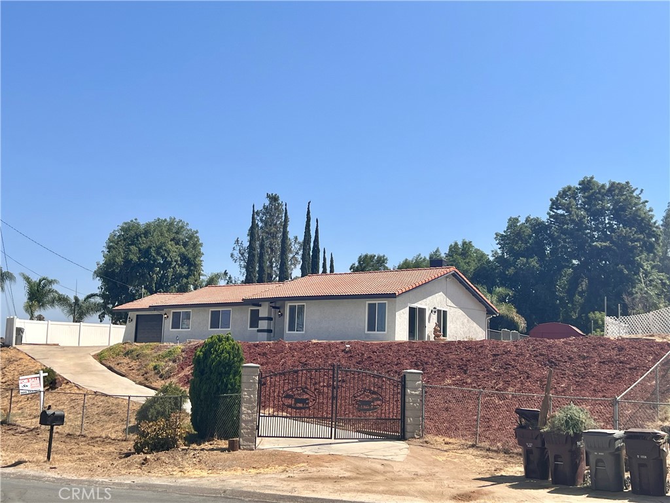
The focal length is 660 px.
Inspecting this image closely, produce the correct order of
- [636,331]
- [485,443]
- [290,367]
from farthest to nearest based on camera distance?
1. [636,331]
2. [290,367]
3. [485,443]

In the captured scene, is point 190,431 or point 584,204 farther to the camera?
point 584,204

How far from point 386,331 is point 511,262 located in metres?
38.1

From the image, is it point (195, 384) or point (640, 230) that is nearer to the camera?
point (195, 384)

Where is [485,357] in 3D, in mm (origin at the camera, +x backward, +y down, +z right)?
(-24594, 3922, 5574)

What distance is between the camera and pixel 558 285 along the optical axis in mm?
63375

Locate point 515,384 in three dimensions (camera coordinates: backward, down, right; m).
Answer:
(-21.45, 4.31, 5.84)

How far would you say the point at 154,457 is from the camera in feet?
54.1

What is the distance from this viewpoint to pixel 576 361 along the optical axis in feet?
75.3

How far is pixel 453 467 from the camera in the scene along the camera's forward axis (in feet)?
49.4

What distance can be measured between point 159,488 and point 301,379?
11.2m

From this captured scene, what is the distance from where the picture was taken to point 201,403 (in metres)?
18.3

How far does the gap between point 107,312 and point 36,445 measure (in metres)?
47.2

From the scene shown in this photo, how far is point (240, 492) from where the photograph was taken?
509 inches

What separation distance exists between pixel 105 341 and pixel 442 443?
37.4 metres

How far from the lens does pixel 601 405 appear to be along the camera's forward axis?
19.0m

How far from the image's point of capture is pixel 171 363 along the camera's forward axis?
102 feet

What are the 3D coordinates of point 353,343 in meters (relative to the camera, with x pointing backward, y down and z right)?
(-28.75, 3.99, 0.81)

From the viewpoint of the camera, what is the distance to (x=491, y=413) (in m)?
19.3

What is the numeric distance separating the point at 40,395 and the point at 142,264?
42.5 meters

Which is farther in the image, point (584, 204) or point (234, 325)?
point (584, 204)

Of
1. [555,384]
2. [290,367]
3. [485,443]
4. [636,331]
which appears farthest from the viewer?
[636,331]

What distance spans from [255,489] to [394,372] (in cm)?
1151
